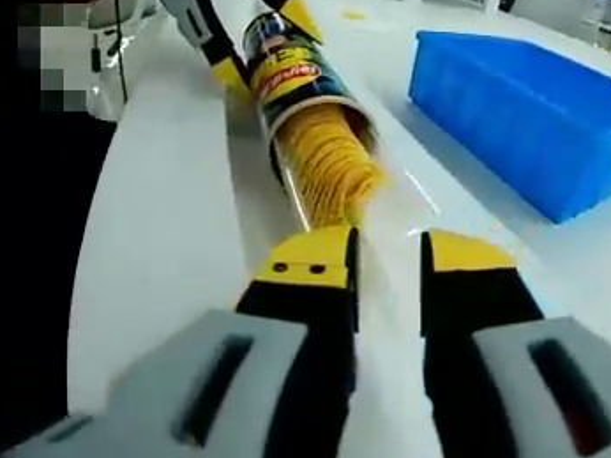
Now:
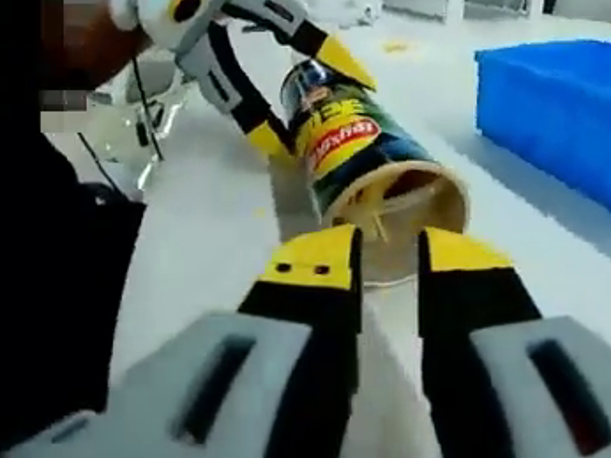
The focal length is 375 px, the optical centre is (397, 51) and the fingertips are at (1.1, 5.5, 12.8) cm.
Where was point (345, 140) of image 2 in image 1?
[293, 76]
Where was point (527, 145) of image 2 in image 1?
[447, 117]
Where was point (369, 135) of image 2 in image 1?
[312, 75]
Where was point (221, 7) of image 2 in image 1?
out of view
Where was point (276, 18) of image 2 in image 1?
out of view
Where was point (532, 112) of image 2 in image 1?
[457, 91]
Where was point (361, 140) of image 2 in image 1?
[305, 78]
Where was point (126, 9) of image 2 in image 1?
out of view
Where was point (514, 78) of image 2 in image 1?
[447, 60]
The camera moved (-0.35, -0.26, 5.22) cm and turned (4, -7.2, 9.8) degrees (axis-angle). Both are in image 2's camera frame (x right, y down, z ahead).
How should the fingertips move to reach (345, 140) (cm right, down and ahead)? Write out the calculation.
Same point in image 1: (293, 76)
Lens distortion: small
Corrected for the turn = (293, 76) rotated by (-4, 7.2, -9.8) degrees = (349, 115)
Disparity in y = 115 − 140 = -25 px
Pixels from centre = 115 − 51 = 64 px
Depth = (focal length × move down − pixels from centre × move ahead) ÷ disparity = (375 × (-0.26) − 64 × 5.22) ÷ (-25) = (-97.5 − 334.08) ÷ (-25) = -431.58 ÷ (-25) = 17.3 cm
Right of the camera ≈ -2.5 cm
Down from the camera ≈ 4.3 cm
Offset = (right, down, depth) − fingertips = (-2.5, 4.3, 17.3) − (1.1, 5.5, 12.8) = (-3.6, -1.2, 4.5) cm
If I closed now, would that point be between the fingertips? no
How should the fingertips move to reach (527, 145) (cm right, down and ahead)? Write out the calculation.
Same point in image 1: (447, 117)
Lens distortion: too large to triangulate
Depth by eye ≈ 27.4 cm
Right of the camera ≈ 10.1 cm
Down from the camera ≈ 7.4 cm
Offset = (right, down, depth) − fingertips = (10.1, 7.4, 27.4) − (1.1, 5.5, 12.8) = (9.0, 1.9, 14.6) cm
If I closed now, would that point be between the fingertips? no
